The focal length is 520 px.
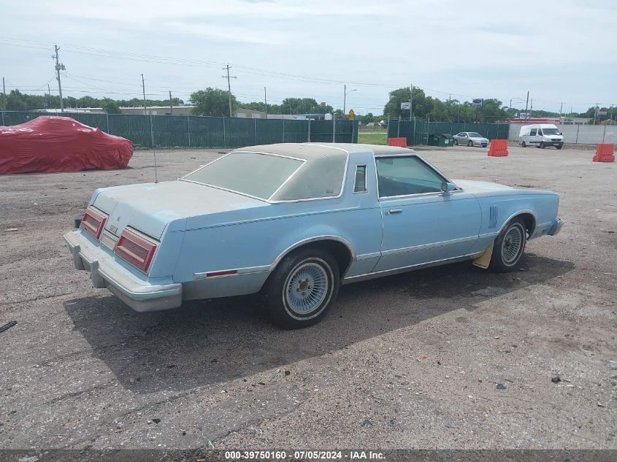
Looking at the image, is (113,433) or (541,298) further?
(541,298)

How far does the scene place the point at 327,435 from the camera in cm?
301

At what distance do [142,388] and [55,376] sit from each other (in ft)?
2.13

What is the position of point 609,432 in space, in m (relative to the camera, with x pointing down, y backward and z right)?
(1.21, -3.10, 1.80)

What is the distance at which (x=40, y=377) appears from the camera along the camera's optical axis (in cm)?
356

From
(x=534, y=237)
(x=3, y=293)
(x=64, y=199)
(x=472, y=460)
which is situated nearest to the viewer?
(x=472, y=460)

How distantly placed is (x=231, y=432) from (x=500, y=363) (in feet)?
6.98

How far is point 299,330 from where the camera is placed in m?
4.45

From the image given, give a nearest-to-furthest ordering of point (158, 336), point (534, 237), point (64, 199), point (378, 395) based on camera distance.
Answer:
point (378, 395)
point (158, 336)
point (534, 237)
point (64, 199)

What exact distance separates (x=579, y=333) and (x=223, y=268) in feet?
10.3

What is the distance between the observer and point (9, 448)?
2.81 metres

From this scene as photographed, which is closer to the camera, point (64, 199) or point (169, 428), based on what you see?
point (169, 428)

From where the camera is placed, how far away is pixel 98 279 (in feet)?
13.3

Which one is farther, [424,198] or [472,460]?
[424,198]

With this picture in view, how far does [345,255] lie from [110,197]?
85.6 inches

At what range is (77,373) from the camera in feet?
11.9

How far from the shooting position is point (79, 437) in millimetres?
2932

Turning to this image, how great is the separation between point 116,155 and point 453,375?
16465 mm

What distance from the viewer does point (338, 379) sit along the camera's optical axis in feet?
12.0

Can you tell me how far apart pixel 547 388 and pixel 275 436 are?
1.95 m

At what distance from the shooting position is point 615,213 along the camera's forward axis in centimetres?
1032

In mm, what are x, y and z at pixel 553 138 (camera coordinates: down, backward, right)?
(-7054, -39375, 18662)

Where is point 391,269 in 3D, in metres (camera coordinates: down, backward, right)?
(0.38, -5.06, 0.81)
